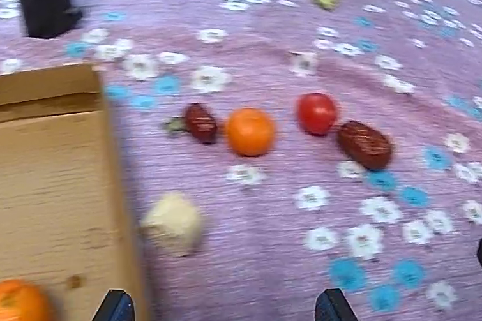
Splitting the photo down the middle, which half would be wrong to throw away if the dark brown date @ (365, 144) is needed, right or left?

right

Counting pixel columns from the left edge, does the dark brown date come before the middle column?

no

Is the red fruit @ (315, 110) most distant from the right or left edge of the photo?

left

